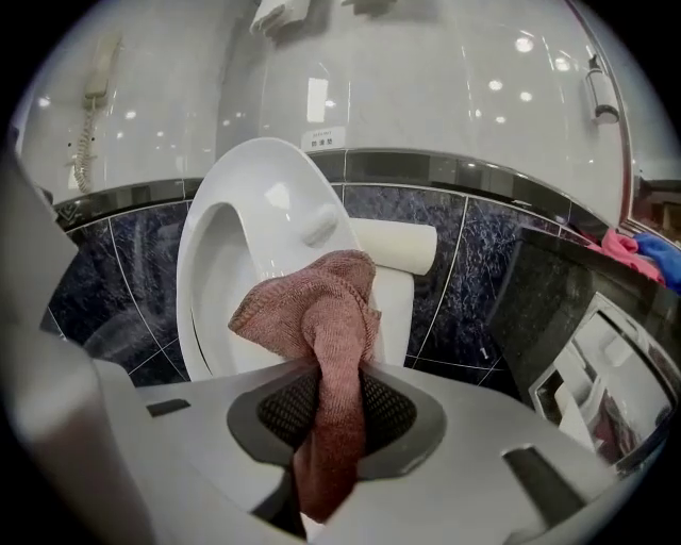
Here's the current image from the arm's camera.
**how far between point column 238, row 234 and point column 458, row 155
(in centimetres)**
35.5 cm.

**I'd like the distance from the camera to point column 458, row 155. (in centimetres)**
20.1 cm.

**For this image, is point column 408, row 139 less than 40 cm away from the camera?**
Yes.

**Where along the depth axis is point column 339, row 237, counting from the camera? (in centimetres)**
9.9 cm.

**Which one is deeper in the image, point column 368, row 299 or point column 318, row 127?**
Point column 318, row 127.

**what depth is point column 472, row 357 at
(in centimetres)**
32.7 cm.

